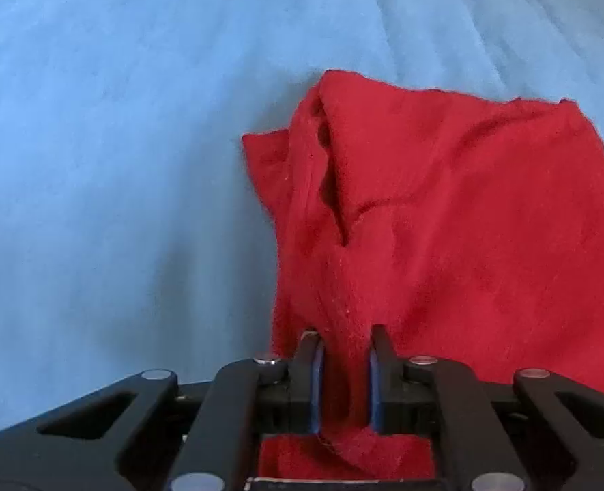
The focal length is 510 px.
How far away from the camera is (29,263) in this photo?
0.206 m

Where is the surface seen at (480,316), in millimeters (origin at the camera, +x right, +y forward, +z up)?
(75, 206, -31)

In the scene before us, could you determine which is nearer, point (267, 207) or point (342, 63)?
point (267, 207)

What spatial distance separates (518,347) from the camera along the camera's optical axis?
0.199 metres

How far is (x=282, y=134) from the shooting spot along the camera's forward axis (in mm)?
274

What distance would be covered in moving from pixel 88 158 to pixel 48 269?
0.228 feet

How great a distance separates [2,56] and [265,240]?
0.738 ft

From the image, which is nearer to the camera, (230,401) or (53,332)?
(230,401)

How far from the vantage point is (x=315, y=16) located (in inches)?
15.00

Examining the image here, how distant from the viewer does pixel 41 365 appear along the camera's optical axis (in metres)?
0.181

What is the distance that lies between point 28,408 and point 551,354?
0.215m

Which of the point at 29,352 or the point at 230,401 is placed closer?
the point at 230,401

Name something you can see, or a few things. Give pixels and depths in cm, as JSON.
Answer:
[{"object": "blue bedspread", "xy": [46, 91], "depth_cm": 27.1}, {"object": "red garment", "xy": [462, 228], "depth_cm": 23.0}]

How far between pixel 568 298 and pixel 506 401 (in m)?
0.150

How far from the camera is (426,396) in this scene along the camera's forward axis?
98 millimetres

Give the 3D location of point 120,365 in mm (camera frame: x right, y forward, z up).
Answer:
(-72, 190, -47)

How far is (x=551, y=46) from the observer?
45.9 cm

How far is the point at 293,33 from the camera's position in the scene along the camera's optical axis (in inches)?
14.19
